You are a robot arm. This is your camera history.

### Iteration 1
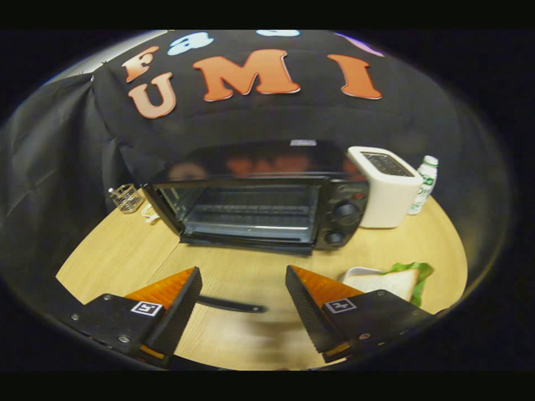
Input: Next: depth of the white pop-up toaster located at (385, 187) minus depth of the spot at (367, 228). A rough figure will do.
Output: -98 millimeters
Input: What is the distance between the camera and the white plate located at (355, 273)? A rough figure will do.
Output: 273 millimeters
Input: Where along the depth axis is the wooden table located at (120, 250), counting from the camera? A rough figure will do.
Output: 383 millimeters
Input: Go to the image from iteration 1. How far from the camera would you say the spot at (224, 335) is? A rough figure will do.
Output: 203 millimeters

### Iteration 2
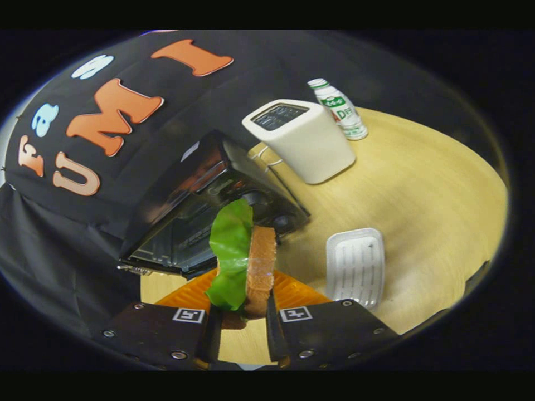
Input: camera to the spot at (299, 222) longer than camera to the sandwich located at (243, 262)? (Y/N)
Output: Y
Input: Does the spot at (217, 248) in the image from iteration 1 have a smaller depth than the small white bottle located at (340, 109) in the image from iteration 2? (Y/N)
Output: N
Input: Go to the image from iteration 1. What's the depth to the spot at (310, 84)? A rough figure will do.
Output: 484 millimeters
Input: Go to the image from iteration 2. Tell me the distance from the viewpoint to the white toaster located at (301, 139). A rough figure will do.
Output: 253 millimeters
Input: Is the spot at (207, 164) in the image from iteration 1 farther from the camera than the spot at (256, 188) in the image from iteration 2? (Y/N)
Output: Y
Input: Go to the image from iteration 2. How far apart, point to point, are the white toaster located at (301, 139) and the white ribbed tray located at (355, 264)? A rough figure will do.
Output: 214 millimeters
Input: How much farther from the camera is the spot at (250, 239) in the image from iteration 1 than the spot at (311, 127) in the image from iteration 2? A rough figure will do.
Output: 103 millimeters
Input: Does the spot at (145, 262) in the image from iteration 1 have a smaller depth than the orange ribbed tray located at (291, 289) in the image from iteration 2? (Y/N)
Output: N
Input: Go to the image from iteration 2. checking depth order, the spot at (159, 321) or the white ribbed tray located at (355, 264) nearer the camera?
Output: The spot at (159, 321)
